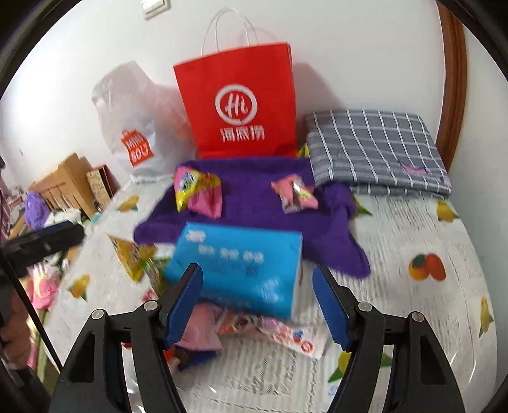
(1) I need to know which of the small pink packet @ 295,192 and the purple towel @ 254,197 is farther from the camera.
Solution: purple towel
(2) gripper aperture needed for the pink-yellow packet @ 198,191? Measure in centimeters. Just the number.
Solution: 9.6
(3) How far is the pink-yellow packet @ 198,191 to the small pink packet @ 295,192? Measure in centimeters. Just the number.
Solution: 16.8
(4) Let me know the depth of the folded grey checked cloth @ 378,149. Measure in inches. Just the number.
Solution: 13.5
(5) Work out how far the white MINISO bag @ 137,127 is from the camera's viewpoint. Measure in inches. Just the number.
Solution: 13.6
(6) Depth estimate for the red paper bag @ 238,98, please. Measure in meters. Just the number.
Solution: 0.326
